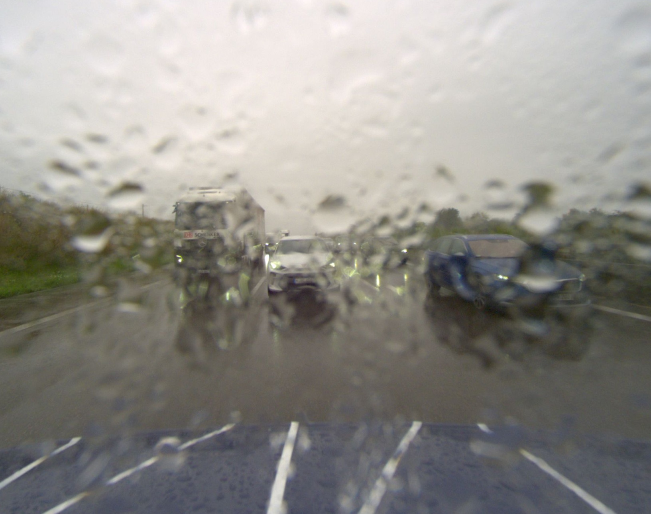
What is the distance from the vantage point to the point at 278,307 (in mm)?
8586

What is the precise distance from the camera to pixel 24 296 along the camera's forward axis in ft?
36.8

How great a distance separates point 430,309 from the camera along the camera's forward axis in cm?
829

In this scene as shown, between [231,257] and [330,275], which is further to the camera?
[231,257]

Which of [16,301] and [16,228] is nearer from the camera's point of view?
[16,301]

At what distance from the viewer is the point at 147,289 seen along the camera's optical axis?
12.0m

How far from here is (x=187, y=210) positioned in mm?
14236

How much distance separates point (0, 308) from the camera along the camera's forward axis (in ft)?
33.0

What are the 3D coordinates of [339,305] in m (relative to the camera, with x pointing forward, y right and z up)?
(8.91, 0.30, -1.17)

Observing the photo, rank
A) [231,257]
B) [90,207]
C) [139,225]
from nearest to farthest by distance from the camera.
[231,257]
[90,207]
[139,225]

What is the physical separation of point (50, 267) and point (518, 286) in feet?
64.9

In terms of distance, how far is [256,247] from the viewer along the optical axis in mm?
24082

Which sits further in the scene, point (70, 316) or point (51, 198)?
point (51, 198)

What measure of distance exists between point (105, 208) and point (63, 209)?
32.9 feet

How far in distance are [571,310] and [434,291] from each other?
3.51 metres

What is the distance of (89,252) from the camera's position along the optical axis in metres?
20.3

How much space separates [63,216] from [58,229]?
4771mm

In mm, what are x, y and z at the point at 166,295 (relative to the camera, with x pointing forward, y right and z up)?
(10750, -4894, -1154)

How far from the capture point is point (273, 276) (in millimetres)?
8706

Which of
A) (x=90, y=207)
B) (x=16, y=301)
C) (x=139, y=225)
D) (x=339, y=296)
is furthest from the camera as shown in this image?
(x=139, y=225)

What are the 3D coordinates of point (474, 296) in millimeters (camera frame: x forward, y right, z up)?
(7375, 2853, -756)

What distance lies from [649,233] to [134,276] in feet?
165

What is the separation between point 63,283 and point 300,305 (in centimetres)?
1040
